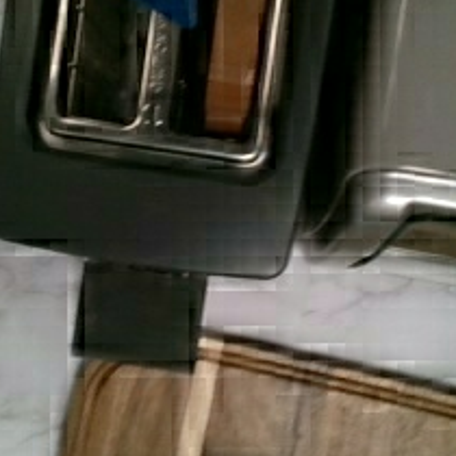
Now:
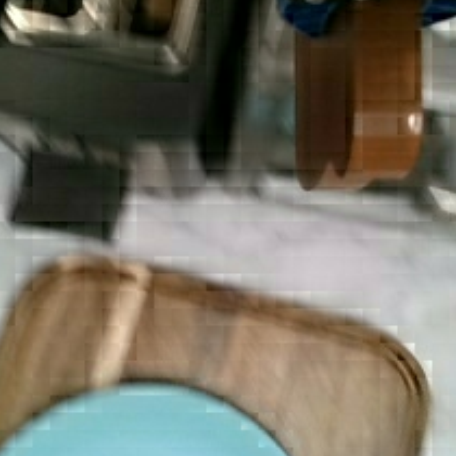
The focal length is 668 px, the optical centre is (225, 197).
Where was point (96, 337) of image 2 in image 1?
[170, 421]
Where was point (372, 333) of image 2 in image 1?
out of view
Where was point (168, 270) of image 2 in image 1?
[240, 338]
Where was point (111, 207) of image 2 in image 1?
[188, 335]
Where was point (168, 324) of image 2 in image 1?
[246, 403]
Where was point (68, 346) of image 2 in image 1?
[140, 431]
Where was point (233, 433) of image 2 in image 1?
out of view
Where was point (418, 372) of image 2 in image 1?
out of view
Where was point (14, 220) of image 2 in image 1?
[76, 357]
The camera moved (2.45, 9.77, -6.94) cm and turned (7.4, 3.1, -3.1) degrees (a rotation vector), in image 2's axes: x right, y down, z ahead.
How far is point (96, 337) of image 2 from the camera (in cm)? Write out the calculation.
Match in image 1: (170, 421)
Lens distortion: small
Without the rotation = (170, 421) rotated by (-7.4, -3.1, 3.1) degrees = (114, 519)
Disparity in y = 519 - 337 = 182 px
Pixels from centre = 519 - 197 = 322 px
Depth = (focal length × move down - pixels from centre × move ahead) / disparity = (668 × 9.77 - 322 × (-6.94)) / 182 = (6526.36 - (-2234.68)) / 182 = 8761.04 / 182 = 48.1 cm
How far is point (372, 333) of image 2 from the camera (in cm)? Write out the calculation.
Match in image 1: out of view, so can't triangulate
Depth by eye ≈ 48.8 cm
